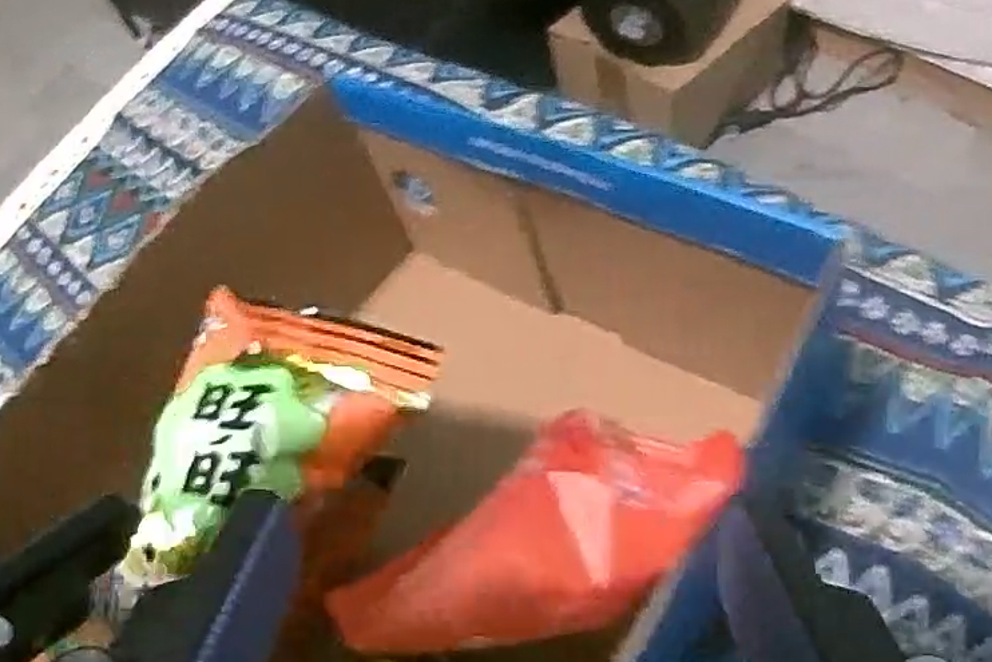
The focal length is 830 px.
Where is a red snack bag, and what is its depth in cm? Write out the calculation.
Position in the image: (592, 516)
Edges: (497, 484), (606, 625)
Apparent span = √((606 - 497)² + (625 - 484)²) = 178 px
Physical span ≈ 4.1 cm
Depth = focal length × physical span / apparent span = 830 × 4.1 / 178 = 19.1 cm
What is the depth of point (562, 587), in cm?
17.3
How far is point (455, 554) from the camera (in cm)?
17.7
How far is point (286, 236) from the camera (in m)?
0.35
